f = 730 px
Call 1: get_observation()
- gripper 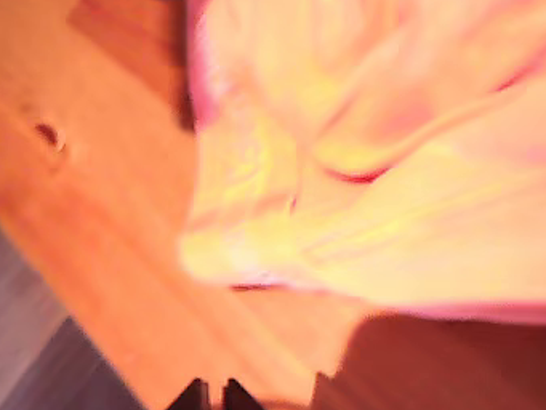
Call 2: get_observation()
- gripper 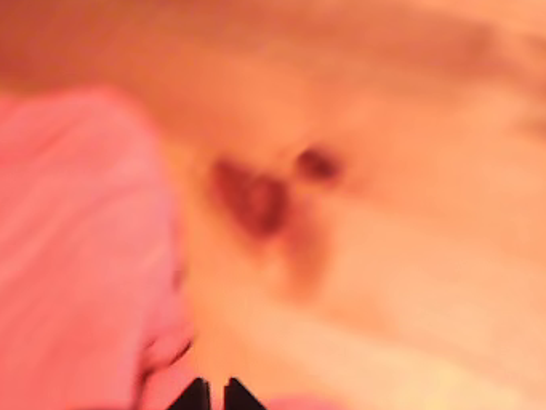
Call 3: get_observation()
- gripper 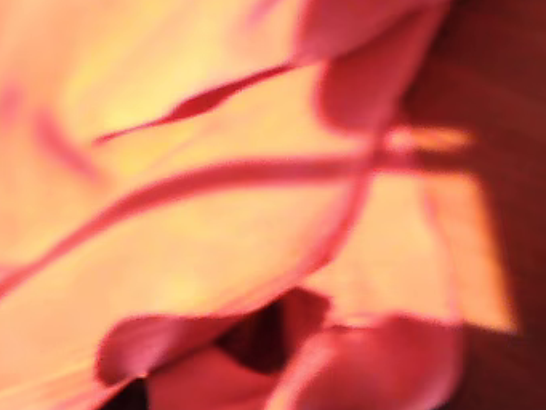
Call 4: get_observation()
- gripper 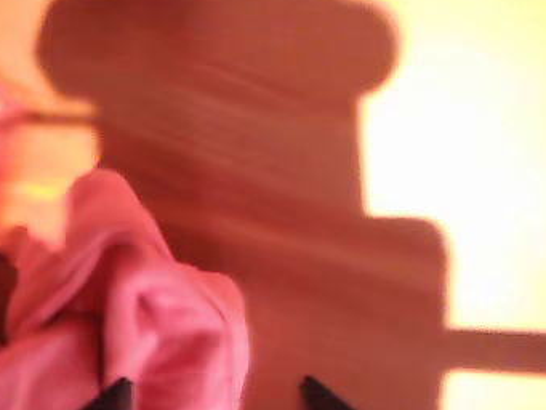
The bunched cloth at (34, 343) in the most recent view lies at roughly 0.15 m from the camera.
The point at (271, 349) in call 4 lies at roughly 0.20 m from the camera.
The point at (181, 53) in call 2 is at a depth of 0.31 m.
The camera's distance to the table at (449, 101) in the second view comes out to 0.29 m.
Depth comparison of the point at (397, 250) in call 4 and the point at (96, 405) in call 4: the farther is the point at (397, 250) in call 4.
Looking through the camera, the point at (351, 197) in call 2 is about 0.28 m away.
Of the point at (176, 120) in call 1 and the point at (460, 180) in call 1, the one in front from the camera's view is the point at (460, 180) in call 1.
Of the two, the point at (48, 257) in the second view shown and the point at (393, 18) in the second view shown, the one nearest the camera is the point at (48, 257) in the second view shown.
